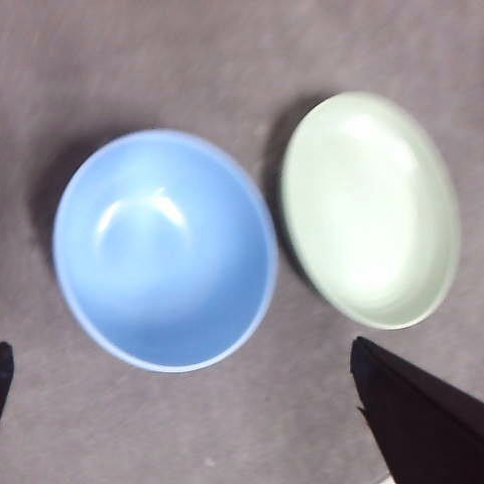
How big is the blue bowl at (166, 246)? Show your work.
Physical size ≈ 14.1 cm
Edge pixels: (98, 150), (232, 351)
Size in pixels = √((232 - 98)² + (351 - 150)²) = 242 px
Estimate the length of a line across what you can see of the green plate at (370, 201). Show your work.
Physical size ≈ 19.7 cm
Edge pixels: (333, 97), (408, 325)
Size in pixels = √((408 - 333)² + (325 - 97)²) = 240 px
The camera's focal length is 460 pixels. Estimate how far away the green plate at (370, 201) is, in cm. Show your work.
Depth = focal length × physical size / size in pixels = 460 × 19.7 / 240 = 37.8 cm
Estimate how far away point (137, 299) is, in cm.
29.4
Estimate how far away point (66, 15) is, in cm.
31.3
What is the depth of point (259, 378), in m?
0.335
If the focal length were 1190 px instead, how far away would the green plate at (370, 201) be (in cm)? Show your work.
Depth = focal length × physical size / size in pixels = 1190 × 19.7 / 240 = 97.7 cm
